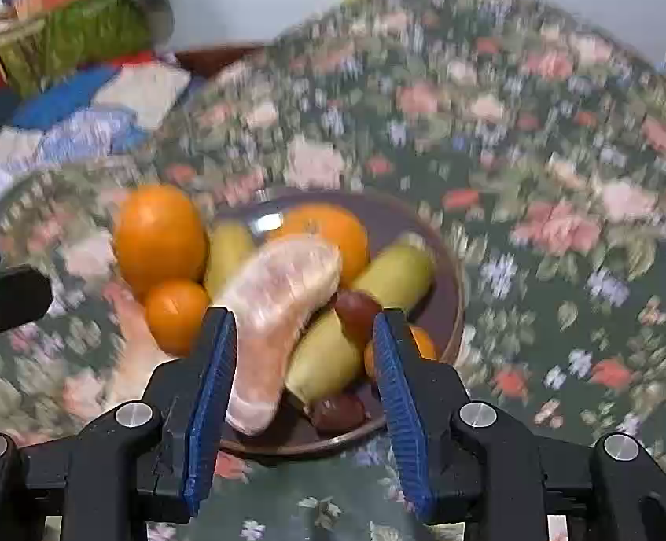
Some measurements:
depth of the banana at (327,354)
Roughly is fine.
23 cm
How far does the pomelo segment at (284,307) lie from the point of view of this shot? Roughly is fine.
23 cm
In this image, is the plate at (445,259) over 37 cm away from the camera? Reply YES or NO.
NO
What depth would a depth sensor at the camera report for the spot at (454,414)? Roughly is fine.
8 cm
